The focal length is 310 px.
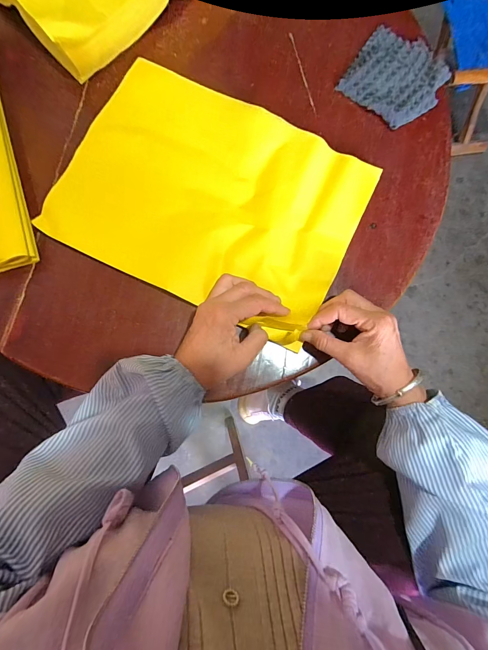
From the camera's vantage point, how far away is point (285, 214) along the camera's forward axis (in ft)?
1.269

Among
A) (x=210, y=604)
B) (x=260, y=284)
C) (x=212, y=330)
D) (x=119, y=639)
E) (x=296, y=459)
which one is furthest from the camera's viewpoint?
(x=296, y=459)

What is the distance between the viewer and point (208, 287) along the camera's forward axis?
377 mm

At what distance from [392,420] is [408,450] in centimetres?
3.3

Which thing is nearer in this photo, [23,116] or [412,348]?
[23,116]

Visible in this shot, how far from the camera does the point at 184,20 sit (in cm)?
43.5

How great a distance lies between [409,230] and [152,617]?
18.53 inches

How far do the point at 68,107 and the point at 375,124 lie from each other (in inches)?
16.32

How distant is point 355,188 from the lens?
404mm

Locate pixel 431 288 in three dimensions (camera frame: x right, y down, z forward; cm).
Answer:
(58.3, -11.4, 95.8)

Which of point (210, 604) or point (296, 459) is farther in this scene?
point (296, 459)

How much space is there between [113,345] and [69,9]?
40.2cm

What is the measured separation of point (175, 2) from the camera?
1.430 ft

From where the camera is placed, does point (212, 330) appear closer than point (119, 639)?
No

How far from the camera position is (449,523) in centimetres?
28.7

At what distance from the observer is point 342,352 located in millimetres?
341

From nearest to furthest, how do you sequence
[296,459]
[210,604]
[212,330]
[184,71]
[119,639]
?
[119,639] < [210,604] < [212,330] < [184,71] < [296,459]

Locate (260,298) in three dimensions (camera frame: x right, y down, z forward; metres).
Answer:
(0.019, -0.030, 0.347)

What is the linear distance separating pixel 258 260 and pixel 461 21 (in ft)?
2.857

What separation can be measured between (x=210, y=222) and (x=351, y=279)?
198 millimetres

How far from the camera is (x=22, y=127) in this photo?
1.338 feet

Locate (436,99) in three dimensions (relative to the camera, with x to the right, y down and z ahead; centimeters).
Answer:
(26.9, -31.4, 43.2)

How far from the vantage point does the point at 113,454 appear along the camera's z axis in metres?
0.273
